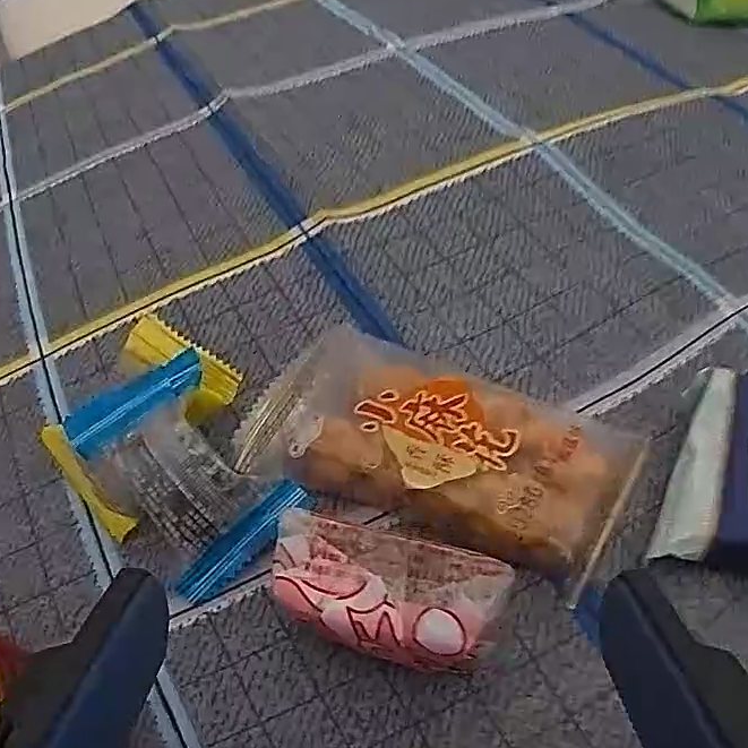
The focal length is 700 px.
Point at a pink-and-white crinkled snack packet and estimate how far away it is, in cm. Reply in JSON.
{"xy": [422, 604], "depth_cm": 13.6}
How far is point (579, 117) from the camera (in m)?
0.281
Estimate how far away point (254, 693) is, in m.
0.158
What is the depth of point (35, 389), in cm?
21.6
